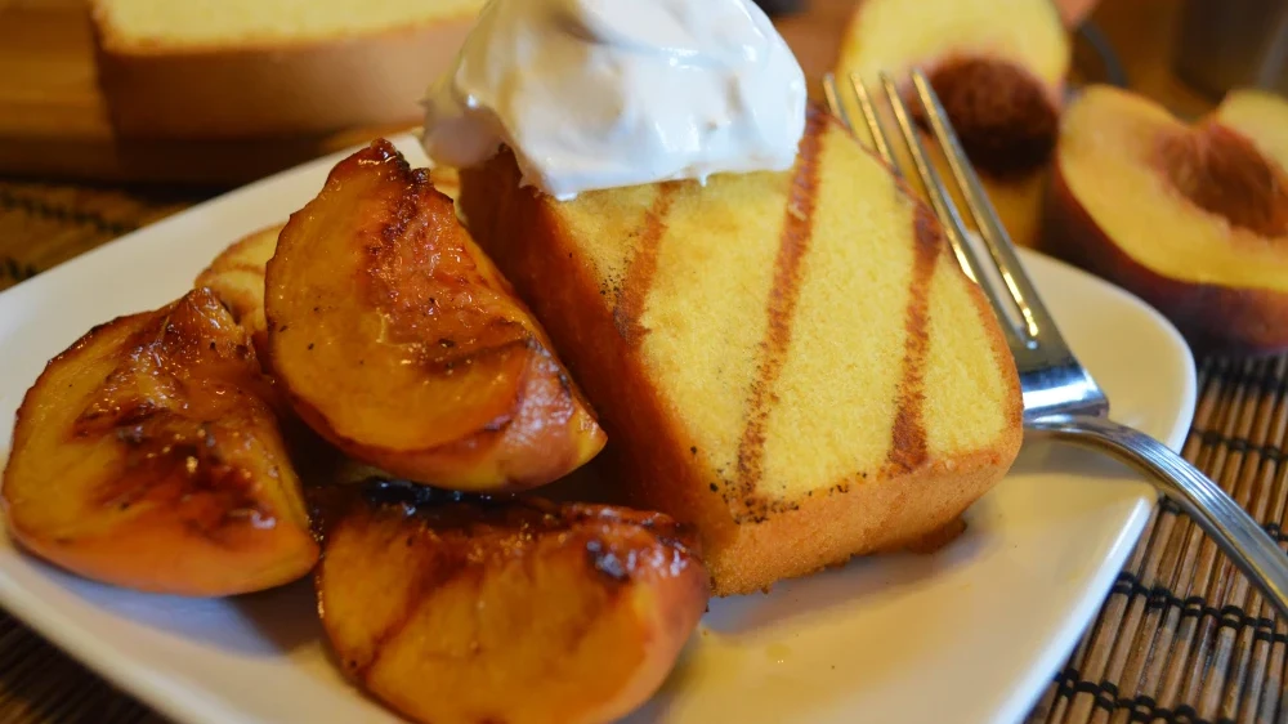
Question: Teleop here, how wide is the grilled peach slice @ [415, 339] so I can set the jaws? A rough figure will do. Use a full sentence.
Answer: The width across the grilled peach slice @ [415, 339] works out to 3 centimetres.

Question: Give an estimate of the overall length of the loaf of pound cake @ [768, 352]. A rough figure will do. Use a full sentence.
Answer: Measured along its longest side, the loaf of pound cake @ [768, 352] is about 9 centimetres.

